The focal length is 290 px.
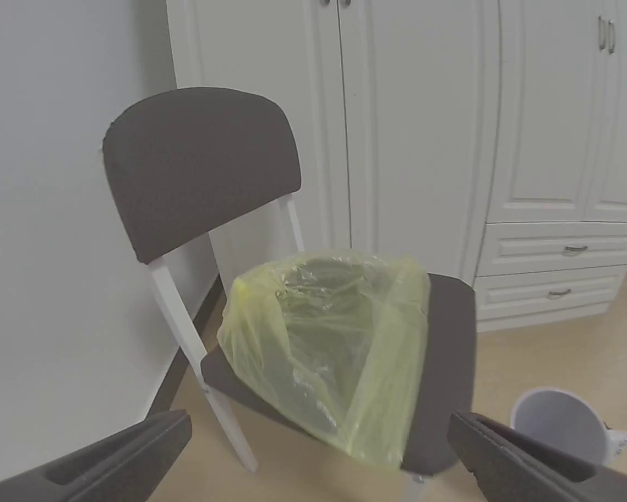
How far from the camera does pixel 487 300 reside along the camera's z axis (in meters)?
0.867

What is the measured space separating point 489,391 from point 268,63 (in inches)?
42.34

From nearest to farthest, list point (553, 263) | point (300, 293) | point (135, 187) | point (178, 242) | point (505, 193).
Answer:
1. point (135, 187)
2. point (178, 242)
3. point (300, 293)
4. point (505, 193)
5. point (553, 263)

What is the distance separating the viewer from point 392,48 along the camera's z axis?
22.40 inches

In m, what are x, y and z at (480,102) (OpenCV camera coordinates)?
(0.411, -0.378, 0.608)

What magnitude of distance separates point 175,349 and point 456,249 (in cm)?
95.5

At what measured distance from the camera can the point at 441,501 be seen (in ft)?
1.534

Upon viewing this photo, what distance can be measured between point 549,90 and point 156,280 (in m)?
0.987

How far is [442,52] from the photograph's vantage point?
56.4cm

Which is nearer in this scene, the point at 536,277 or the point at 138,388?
the point at 138,388

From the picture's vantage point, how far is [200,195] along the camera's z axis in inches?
14.88

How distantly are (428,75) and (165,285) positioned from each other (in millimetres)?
696

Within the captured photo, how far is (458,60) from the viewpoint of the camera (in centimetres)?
56.9

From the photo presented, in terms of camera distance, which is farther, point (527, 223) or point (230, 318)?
point (527, 223)

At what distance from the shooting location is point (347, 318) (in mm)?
398

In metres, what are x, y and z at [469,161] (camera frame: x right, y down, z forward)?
(0.406, -0.239, 0.677)

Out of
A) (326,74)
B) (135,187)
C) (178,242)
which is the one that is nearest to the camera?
(135,187)

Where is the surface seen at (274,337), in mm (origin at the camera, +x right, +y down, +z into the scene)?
(-45, 100, 320)

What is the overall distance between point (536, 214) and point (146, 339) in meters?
1.223

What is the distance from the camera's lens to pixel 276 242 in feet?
2.603

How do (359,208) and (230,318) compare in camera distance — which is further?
(359,208)

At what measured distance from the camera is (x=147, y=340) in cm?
74.3

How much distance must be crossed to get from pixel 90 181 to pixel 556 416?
4.002 ft
